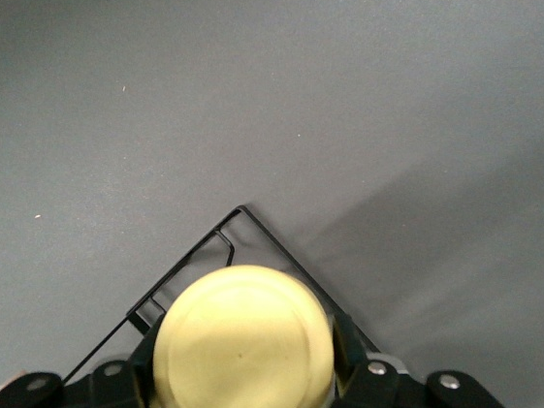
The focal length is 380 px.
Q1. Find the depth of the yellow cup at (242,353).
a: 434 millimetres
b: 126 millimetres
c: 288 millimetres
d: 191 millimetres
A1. b

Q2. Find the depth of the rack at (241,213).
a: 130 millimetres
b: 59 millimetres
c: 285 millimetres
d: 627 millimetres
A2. c

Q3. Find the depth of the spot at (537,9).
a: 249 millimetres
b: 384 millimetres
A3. a

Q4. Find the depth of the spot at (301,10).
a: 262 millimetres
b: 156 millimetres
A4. a

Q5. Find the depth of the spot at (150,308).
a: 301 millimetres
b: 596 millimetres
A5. a

